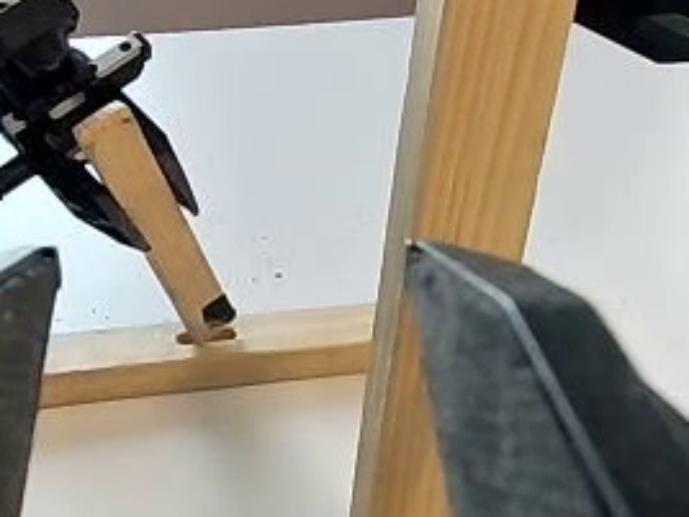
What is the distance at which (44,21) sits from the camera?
31.7 centimetres

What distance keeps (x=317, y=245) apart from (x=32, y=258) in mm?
403

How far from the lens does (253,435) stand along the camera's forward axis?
36.3 centimetres

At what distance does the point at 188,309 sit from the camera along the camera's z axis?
36.7 centimetres

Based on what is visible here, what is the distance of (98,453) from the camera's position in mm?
347

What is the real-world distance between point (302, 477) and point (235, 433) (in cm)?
3.9

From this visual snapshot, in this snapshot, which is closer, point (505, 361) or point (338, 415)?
point (505, 361)

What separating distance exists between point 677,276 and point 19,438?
18.38 inches

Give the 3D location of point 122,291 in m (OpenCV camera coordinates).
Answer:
(-0.129, 0.020, 0.444)

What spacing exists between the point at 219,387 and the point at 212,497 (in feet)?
0.213

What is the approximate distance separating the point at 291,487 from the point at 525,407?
0.932ft

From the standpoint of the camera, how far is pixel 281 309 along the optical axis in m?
0.439

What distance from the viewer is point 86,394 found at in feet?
1.215

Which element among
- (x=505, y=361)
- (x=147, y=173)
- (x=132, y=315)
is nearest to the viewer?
(x=505, y=361)

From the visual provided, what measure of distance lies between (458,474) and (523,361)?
0.023m

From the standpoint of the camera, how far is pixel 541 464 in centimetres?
7.0

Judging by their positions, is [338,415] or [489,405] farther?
[338,415]

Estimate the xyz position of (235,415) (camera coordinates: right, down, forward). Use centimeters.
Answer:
(-5.3, 7.5, 37.2)

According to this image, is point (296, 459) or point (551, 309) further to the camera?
point (296, 459)

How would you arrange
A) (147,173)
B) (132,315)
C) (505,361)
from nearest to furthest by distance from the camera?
(505,361), (147,173), (132,315)

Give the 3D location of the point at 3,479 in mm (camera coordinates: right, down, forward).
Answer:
(-37, 24, 82)

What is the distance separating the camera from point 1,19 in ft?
1.012

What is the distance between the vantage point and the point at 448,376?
3.64 inches
